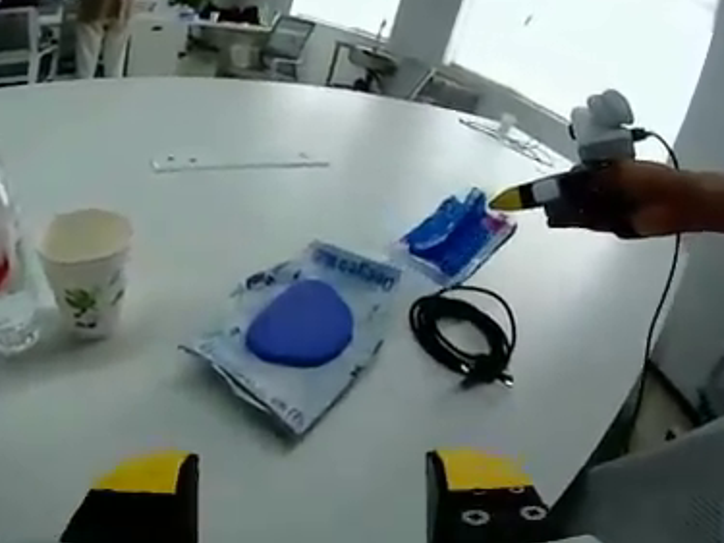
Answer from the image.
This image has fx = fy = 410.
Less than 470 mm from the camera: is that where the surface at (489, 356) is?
yep
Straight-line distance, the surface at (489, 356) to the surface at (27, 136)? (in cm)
Around 72.5 cm, point to point.
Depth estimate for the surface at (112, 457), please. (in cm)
Depth: 19.3 cm.
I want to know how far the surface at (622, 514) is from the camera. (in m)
Its depth is about 0.232 m.
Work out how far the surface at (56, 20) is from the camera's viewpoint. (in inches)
Close to 70.8 in.
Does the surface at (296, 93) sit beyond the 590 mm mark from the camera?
yep
